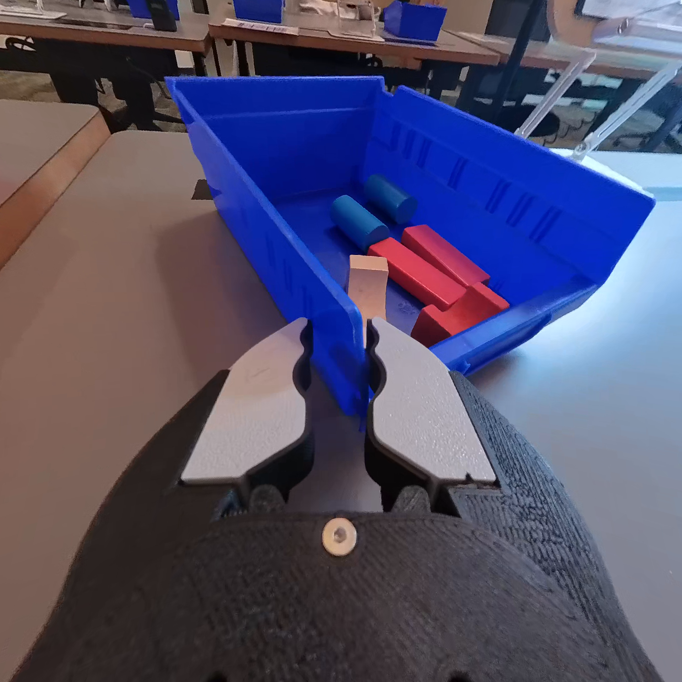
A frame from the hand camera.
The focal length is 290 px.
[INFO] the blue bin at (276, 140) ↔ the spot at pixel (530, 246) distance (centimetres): 25
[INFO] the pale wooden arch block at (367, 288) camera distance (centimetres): 21
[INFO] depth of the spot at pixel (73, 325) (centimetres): 20
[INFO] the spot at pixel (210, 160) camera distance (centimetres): 20
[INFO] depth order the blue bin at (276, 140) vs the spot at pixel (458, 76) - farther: spot at pixel (458, 76)
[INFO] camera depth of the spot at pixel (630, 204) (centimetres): 18
